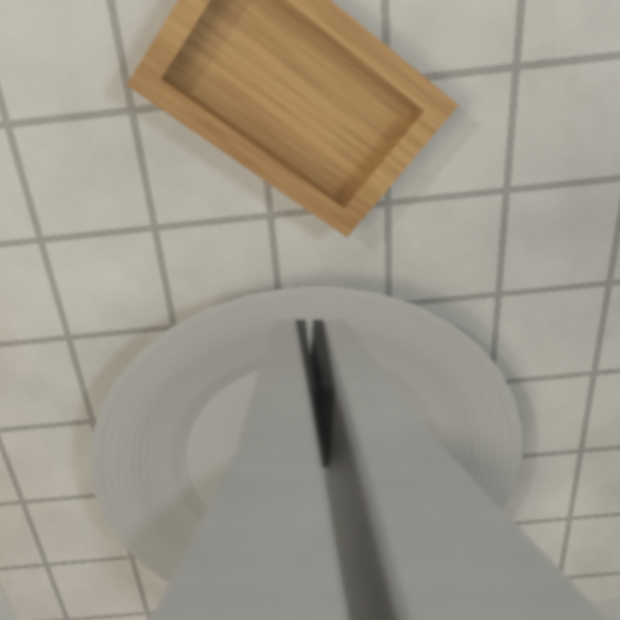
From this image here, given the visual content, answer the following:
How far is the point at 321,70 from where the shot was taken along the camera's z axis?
0.209 meters

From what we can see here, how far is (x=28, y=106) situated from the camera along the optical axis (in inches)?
8.18

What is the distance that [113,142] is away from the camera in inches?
8.53

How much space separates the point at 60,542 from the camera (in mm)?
309

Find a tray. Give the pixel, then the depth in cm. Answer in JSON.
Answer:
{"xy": [289, 82], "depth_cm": 21.0}

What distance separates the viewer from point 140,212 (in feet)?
0.755

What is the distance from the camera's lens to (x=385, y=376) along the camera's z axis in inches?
3.51

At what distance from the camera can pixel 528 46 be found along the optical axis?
215 mm

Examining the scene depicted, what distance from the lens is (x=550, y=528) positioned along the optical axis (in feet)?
1.083
